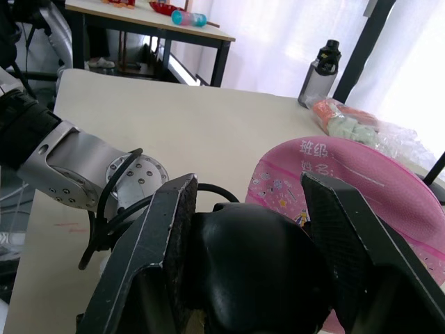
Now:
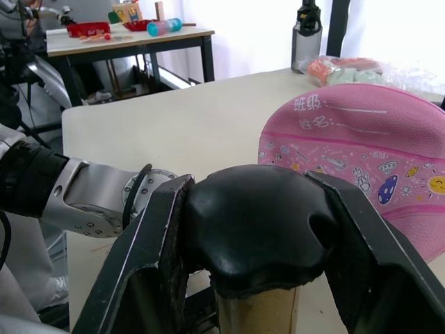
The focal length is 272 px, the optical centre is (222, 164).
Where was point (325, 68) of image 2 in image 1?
[330, 111]
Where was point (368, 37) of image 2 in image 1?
[376, 94]
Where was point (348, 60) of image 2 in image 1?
[352, 110]
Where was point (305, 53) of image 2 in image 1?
[315, 91]
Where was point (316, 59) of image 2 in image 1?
[324, 100]
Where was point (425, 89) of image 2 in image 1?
[413, 159]
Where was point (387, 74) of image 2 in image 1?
[384, 136]
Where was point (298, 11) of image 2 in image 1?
[321, 50]
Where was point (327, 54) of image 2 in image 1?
[334, 97]
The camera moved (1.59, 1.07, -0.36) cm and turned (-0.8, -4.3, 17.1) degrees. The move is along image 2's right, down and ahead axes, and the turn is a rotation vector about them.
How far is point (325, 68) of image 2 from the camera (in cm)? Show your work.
Same point in image 1: (330, 111)
Lens distortion: small
Corrected for the turn = (330, 111) rotated by (0.8, 4.3, -17.1) degrees = (333, 72)
Parallax in x = 333 - 325 = 8 px, too small to triangulate
Depth: about 65.7 cm
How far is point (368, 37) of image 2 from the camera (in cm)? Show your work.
Same point in image 1: (376, 94)
Lens distortion: small
Corrected for the turn = (376, 94) rotated by (0.8, 4.3, -17.1) degrees = (375, 39)
Parallax in x = 375 - 368 = 7 px, too small to triangulate
Depth: about 84.1 cm
